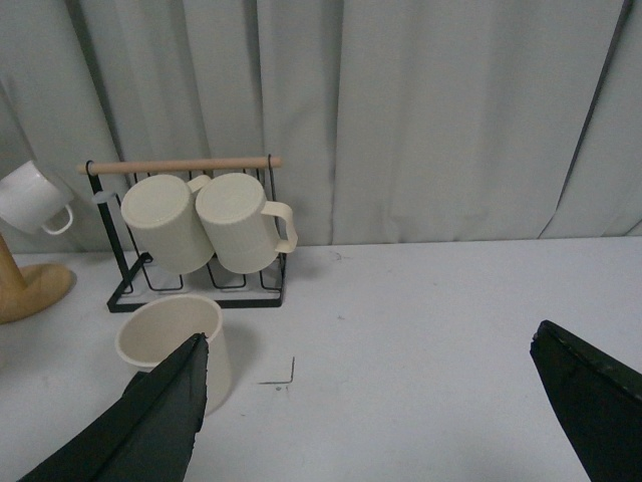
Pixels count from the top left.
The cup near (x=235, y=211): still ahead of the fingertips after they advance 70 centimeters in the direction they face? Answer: No
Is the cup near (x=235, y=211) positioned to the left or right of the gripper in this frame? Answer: Pretty sure it's left.
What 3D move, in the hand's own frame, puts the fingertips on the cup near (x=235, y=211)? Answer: Go 10.0 centimeters left, 10.9 centimeters down and 30.5 centimeters forward.
